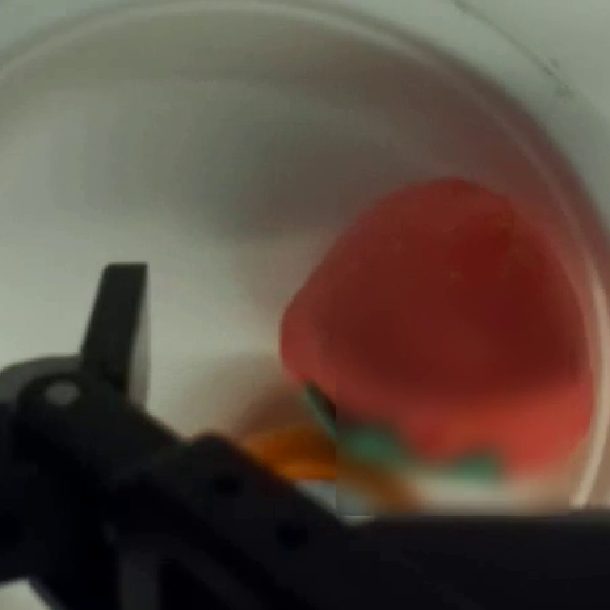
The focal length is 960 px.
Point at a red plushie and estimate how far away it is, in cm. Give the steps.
Location: (441, 303)
Edges: (281, 358), (584, 313)
Size in pixels = sqrt((584 - 281)^2 + (358 - 313)^2) = 306 px
Real size ≈ 5.6 cm
Depth = focal length * real size / size in pixels = 960 * 5.6 / 306 = 17.6 cm
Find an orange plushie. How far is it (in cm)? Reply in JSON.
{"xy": [298, 450], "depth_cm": 19.6}
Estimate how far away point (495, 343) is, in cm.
16.3
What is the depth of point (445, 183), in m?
0.193
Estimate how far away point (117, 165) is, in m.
0.201
